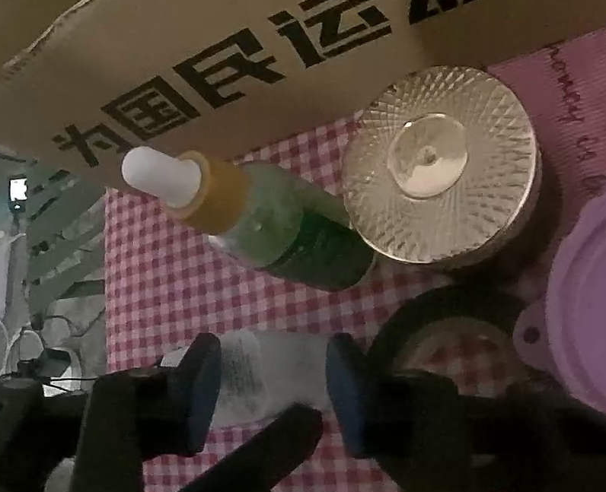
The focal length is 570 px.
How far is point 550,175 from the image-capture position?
0.549 feet

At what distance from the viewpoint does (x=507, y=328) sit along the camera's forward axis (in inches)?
6.05

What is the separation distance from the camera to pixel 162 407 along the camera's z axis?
95 mm

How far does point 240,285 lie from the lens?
0.236 m

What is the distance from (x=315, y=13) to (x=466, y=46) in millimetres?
54

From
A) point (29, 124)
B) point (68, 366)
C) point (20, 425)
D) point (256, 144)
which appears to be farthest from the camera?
point (68, 366)

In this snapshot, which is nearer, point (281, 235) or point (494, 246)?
point (494, 246)

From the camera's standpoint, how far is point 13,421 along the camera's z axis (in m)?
0.074

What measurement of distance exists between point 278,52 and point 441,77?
5.5 centimetres

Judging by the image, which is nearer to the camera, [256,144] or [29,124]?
[29,124]

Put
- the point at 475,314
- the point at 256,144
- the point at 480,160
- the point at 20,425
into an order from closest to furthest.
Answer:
the point at 20,425 < the point at 480,160 < the point at 475,314 < the point at 256,144

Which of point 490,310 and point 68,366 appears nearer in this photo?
point 490,310

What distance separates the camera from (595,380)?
0.137 m

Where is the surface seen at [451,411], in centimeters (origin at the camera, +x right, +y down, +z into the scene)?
(2.4, 2.6, 8.5)

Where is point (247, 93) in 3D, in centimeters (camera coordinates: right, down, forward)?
(-2.0, -5.4, 19.9)

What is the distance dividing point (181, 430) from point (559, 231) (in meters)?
0.128

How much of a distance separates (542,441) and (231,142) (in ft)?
0.624

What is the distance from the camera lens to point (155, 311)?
26.2 centimetres

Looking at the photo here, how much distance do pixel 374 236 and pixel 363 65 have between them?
0.065m

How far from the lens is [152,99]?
0.648ft

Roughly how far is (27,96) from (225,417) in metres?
0.135

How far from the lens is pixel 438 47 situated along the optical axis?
177 mm

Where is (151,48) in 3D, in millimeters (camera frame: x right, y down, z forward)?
(-47, -62, 167)
